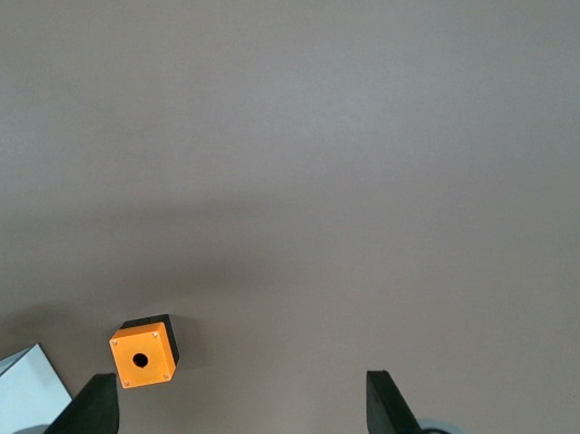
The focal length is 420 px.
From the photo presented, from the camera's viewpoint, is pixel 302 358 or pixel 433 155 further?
pixel 302 358

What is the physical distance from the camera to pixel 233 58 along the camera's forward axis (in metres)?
0.58

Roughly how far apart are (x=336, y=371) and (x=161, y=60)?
1.762ft

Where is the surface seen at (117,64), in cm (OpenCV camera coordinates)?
(-23.9, -21.1, 57.6)

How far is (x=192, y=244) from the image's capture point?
0.63 m

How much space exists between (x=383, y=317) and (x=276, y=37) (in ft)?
1.45

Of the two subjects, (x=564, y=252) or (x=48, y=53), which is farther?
(x=564, y=252)

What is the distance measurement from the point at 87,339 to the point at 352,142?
0.51 m

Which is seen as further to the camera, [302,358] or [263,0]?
[302,358]

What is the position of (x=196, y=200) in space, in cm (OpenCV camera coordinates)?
(-13.8, -2.5, 61.5)

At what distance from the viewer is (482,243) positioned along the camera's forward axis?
645 millimetres

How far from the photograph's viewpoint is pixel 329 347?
0.67 meters

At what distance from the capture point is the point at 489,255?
649 millimetres

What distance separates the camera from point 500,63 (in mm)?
598

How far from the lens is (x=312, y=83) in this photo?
59.2cm

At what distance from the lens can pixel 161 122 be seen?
59.3 cm

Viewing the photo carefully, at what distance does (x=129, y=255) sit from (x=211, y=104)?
10.11 inches

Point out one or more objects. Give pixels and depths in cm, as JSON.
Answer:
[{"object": "table", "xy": [354, 124], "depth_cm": 60.5}, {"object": "orange box", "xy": [145, 358], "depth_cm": 60.6}, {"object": "cabinet", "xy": [0, 397], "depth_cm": 52.6}]
